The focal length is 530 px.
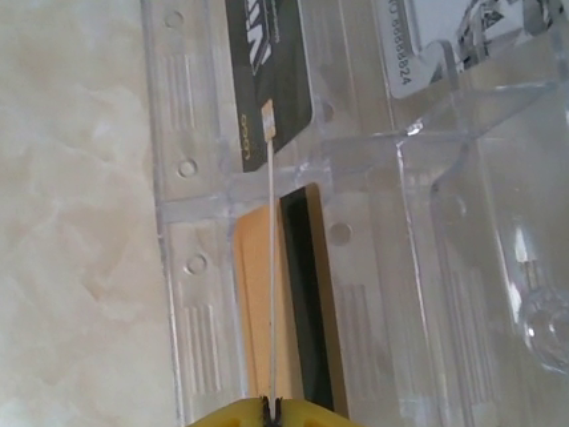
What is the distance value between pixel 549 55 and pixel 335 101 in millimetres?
88

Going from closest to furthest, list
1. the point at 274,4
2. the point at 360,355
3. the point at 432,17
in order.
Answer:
the point at 432,17 → the point at 274,4 → the point at 360,355

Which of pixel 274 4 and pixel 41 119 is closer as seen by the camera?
pixel 274 4

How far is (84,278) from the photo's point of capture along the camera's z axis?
0.629 ft

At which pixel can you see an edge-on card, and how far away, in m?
(271,293), 0.138 m

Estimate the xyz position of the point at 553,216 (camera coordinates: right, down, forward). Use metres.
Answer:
(0.102, 0.001, 0.199)

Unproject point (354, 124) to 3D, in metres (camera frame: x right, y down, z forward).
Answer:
(0.027, -0.034, 0.204)

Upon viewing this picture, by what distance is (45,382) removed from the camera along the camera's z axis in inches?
7.26

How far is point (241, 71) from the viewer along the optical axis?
0.171m

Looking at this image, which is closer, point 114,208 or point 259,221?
point 259,221

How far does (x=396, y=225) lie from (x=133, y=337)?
0.106 metres

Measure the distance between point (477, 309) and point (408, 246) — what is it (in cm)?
3.4

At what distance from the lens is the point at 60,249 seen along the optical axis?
0.193 metres

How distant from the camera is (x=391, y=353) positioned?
0.189 metres

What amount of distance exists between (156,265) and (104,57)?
0.086 m

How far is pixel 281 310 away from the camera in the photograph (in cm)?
13.9

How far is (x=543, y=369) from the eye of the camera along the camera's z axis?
0.619ft

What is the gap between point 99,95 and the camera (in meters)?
0.205
